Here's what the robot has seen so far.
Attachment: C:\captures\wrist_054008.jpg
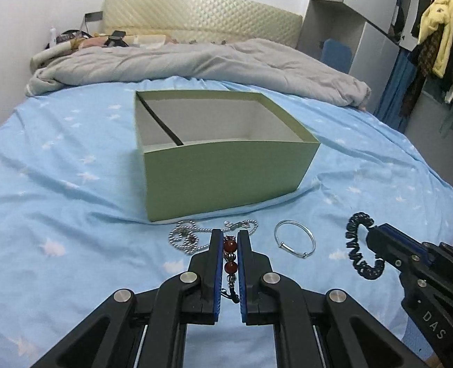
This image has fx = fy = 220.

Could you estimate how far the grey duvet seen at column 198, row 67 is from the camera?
70.6 cm

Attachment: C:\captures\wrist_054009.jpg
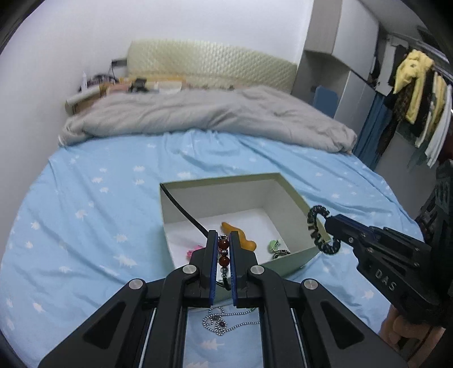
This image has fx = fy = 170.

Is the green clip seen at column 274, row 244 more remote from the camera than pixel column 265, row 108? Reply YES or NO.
NO

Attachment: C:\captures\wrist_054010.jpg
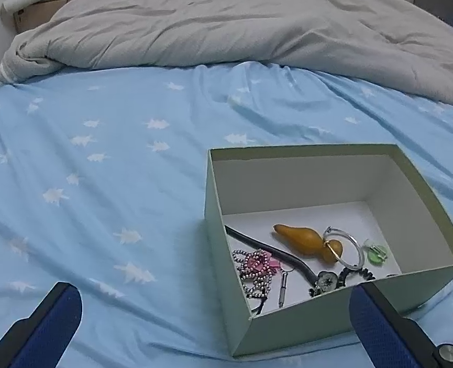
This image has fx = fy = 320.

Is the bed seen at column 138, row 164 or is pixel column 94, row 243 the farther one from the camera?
the bed seen at column 138, row 164

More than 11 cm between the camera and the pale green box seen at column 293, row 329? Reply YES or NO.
YES

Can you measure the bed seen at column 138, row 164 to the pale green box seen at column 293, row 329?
31.3 cm

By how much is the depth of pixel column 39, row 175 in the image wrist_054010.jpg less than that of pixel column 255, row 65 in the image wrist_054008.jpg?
33.5 cm

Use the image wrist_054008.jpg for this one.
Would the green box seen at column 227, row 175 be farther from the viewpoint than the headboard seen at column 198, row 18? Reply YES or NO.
NO

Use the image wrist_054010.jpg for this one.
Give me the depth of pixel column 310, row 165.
36.3 cm

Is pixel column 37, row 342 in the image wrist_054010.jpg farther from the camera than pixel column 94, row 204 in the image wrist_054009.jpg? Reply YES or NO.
NO

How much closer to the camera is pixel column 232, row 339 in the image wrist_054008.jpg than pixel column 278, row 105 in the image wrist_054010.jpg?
42.4 cm

